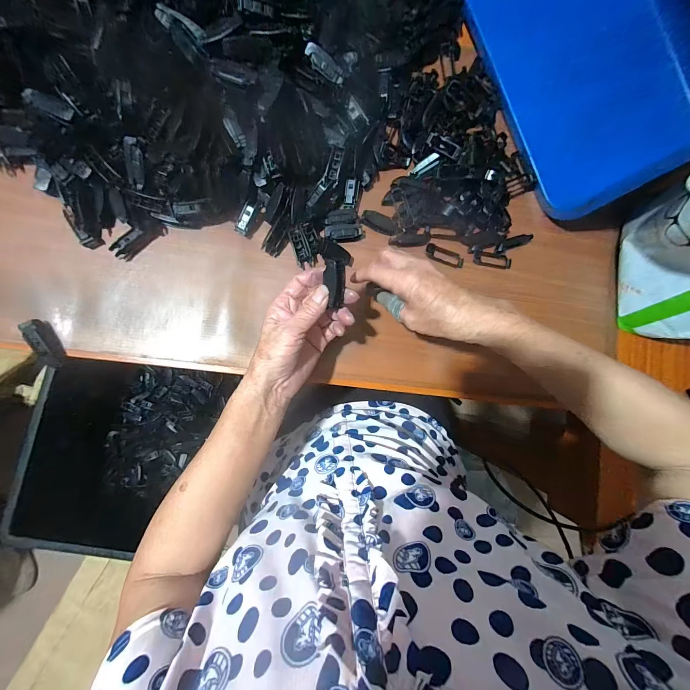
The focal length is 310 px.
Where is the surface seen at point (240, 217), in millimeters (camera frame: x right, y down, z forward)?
(-127, -156, 373)

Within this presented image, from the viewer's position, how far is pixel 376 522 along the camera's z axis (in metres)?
0.269

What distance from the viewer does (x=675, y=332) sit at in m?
0.423

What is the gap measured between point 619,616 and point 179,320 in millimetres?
468

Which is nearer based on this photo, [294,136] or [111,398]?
[294,136]

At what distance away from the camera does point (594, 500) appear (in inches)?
18.02

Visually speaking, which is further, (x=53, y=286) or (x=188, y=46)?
(x=53, y=286)

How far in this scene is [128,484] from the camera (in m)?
0.843

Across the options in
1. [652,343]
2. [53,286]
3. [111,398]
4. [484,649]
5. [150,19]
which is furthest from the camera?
[111,398]

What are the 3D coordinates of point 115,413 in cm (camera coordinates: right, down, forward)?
(-64.4, 19.1, 85.8)

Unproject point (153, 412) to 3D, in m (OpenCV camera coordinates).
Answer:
(-0.529, 0.185, 0.843)

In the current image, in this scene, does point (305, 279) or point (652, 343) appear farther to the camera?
point (652, 343)

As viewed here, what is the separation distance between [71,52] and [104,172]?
0.119m

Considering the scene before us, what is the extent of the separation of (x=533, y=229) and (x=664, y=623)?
1.401 ft

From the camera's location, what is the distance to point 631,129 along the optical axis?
1.480 feet

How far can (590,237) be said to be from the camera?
0.458 meters

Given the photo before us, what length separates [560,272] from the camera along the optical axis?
449mm

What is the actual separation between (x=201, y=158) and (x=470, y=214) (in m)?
0.336

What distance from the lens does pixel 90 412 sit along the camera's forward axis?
0.814 m

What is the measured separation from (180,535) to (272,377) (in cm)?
17.2

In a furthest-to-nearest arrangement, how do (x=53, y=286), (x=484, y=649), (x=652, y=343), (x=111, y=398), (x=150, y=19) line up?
1. (x=111, y=398)
2. (x=652, y=343)
3. (x=53, y=286)
4. (x=150, y=19)
5. (x=484, y=649)

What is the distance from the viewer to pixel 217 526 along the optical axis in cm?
30.0

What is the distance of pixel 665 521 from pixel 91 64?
65.6 cm
